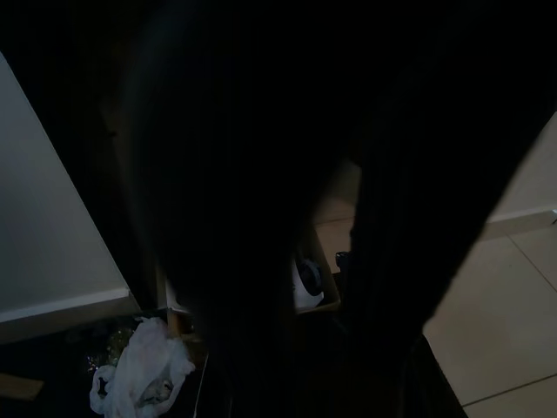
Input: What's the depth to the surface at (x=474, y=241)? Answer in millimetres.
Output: Around 71 millimetres.
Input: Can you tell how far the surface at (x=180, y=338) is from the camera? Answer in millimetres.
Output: The depth is 585 millimetres.
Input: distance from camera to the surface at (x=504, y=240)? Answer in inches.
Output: 37.2 inches, roughly.
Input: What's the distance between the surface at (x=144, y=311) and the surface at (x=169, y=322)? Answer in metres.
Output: Close to 0.196 metres.
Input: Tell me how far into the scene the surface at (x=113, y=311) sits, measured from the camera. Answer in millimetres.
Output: Estimated at 750 millimetres.
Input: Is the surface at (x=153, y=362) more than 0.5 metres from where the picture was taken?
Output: Yes.
